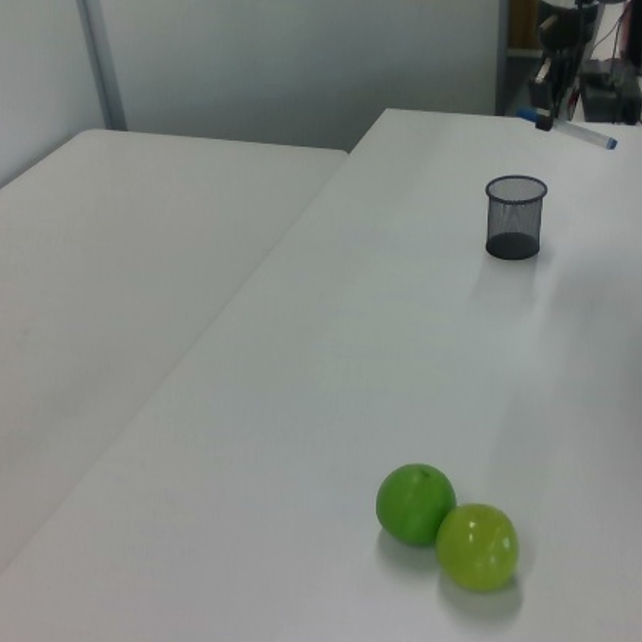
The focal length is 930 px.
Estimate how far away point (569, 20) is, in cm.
113.9
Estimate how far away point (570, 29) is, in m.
1.15
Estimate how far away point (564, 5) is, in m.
1.12
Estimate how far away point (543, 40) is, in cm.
117.1
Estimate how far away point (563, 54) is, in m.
1.19
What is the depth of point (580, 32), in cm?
115.1
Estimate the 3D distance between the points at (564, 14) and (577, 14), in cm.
1.5
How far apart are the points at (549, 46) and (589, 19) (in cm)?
5.6
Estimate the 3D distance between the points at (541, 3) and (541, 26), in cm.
2.7
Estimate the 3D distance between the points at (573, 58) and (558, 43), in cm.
5.8
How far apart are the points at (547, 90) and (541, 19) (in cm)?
8.7
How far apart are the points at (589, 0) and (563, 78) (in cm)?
11.8
